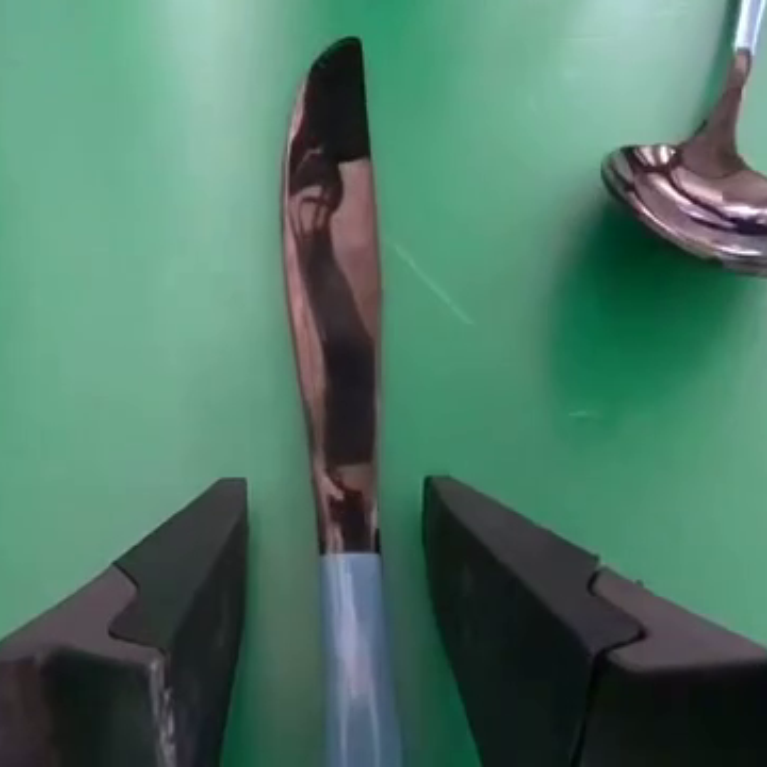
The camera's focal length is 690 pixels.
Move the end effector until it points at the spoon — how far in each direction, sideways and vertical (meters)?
Right 0.064 meters, up 0.044 meters.
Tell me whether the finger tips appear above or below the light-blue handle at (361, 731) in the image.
Above.
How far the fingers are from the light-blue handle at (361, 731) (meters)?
0.033 meters.
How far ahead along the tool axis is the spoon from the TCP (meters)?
0.020 meters.
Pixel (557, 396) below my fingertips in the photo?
No.
